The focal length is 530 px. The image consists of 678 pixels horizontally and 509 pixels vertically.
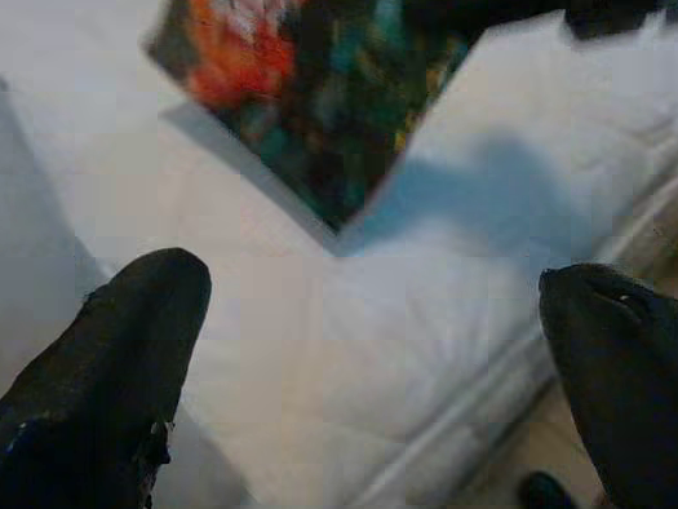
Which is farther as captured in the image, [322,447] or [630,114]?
[630,114]

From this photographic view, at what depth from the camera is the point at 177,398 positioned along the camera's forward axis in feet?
0.294

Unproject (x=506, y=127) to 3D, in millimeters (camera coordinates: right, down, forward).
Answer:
(124, -94, 388)

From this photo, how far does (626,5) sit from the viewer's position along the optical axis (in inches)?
8.07

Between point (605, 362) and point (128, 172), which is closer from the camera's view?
point (605, 362)

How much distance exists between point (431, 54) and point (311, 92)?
7.3 centimetres

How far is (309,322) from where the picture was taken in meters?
0.289

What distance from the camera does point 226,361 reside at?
275mm

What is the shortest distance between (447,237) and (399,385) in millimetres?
98

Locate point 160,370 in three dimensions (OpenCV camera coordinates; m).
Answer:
(-0.027, 0.017, 0.080)

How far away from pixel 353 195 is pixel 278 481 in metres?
0.154

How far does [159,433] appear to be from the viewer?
0.079 metres

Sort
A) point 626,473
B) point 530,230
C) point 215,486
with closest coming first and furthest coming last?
1. point 626,473
2. point 215,486
3. point 530,230

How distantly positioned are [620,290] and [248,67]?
274 mm

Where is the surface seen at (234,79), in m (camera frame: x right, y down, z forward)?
(-0.064, -0.108, 0.319)

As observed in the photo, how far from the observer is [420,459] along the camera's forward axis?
0.300 meters

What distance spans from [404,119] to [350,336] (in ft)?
0.390

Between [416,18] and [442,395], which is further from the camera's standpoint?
[442,395]

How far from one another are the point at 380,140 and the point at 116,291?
221mm

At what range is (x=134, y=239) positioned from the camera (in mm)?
323

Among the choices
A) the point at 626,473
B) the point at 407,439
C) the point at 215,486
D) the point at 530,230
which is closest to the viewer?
the point at 626,473

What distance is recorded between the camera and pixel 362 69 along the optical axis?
0.275m

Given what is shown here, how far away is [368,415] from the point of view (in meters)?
0.277
